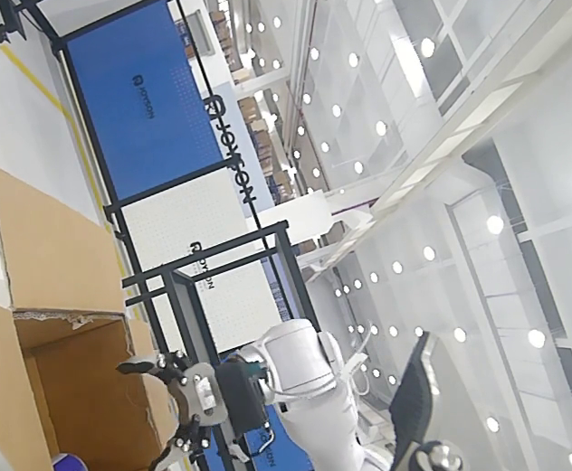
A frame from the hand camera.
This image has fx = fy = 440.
Of point (551, 409) and point (327, 449), the one sitting further away is point (551, 409).
Between point (146, 20) and point (556, 49), the one more in the foreground is point (146, 20).
The z-distance from the camera to point (160, 117) is 12 ft.
